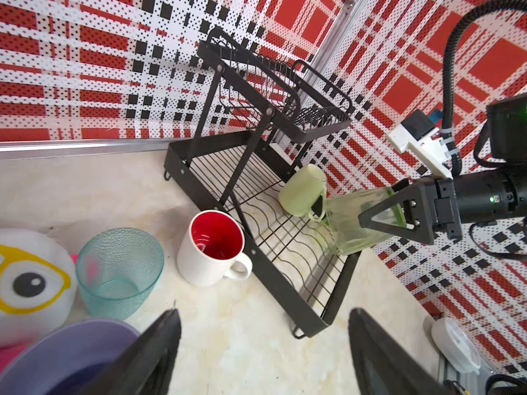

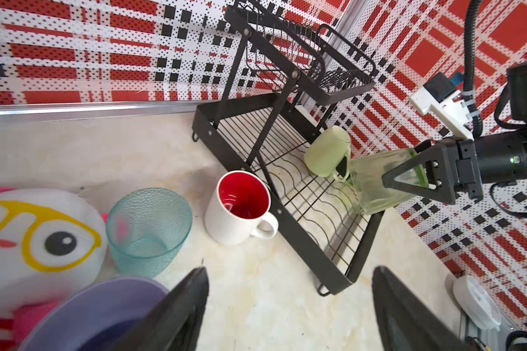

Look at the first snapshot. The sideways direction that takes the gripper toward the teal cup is left.
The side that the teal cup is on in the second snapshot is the left.
